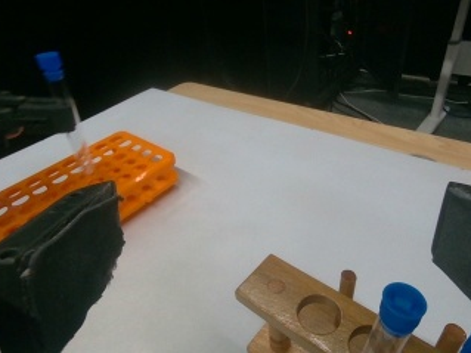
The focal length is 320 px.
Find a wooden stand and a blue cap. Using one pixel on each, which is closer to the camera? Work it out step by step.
Wooden stand: pixel (313, 316), depth ≈ 17.4 cm
Blue cap: pixel (403, 303), depth ≈ 12.7 cm
Comparison: 12.7 < 17.4
Answer: blue cap
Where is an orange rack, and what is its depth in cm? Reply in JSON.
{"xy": [133, 164], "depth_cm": 38.0}
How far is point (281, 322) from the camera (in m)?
0.167
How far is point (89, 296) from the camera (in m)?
0.073
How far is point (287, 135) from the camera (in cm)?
48.3
